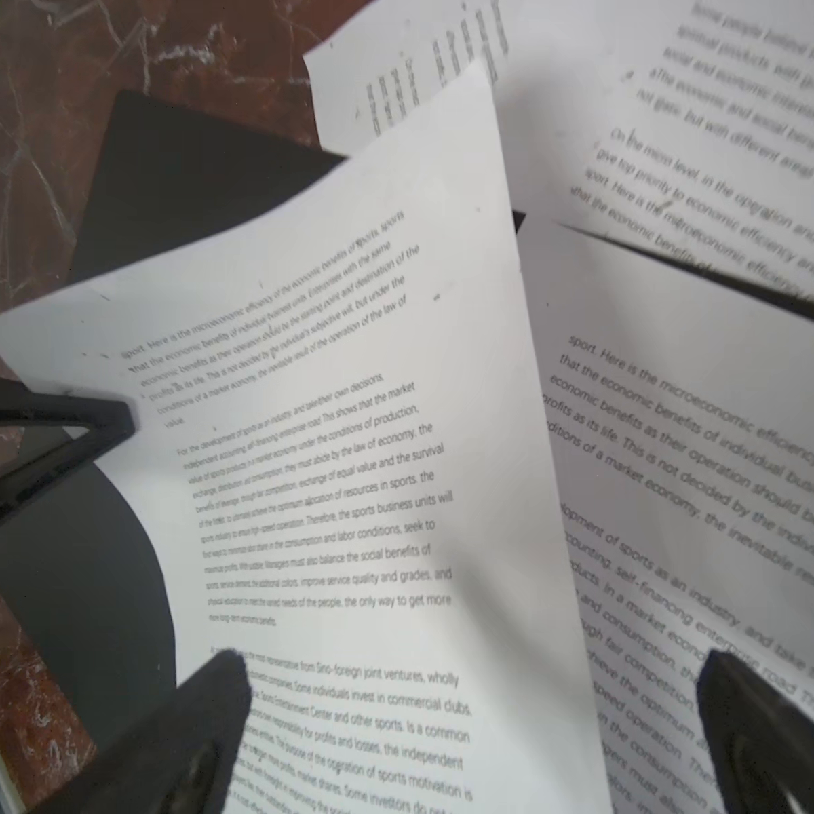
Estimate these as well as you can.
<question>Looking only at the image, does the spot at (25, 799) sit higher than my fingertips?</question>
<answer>No.</answer>
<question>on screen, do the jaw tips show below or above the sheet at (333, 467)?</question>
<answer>The jaw tips appear below the sheet at (333, 467) in the image.</answer>
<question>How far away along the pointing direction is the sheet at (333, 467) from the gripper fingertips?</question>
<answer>About 8.2 cm, forward only.</answer>
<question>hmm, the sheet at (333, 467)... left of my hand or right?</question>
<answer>Hmm, left.</answer>
